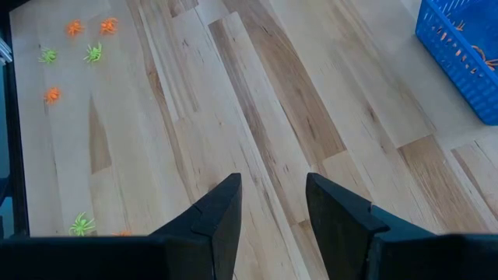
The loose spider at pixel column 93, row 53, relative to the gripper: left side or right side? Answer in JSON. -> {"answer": "left"}
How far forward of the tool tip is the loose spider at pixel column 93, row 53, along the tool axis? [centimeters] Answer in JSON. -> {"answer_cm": 30.2}
